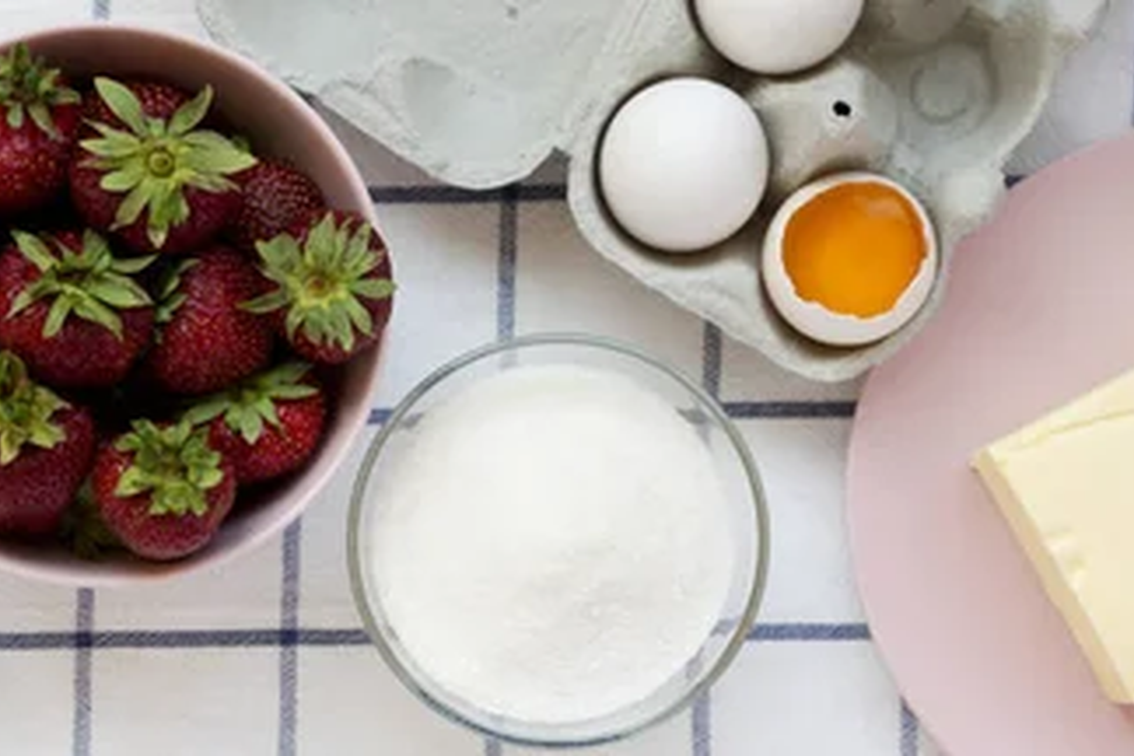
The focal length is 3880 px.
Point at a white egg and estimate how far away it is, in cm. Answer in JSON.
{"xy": [684, 166], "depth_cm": 101.5}
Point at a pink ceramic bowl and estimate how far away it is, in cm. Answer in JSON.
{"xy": [267, 138], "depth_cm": 102.5}
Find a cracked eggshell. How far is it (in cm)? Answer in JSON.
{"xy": [824, 316], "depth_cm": 102.3}
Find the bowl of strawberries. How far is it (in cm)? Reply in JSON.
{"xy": [103, 306], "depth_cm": 96.5}
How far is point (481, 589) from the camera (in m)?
1.025
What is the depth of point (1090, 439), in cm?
104.2
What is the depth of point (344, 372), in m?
1.014
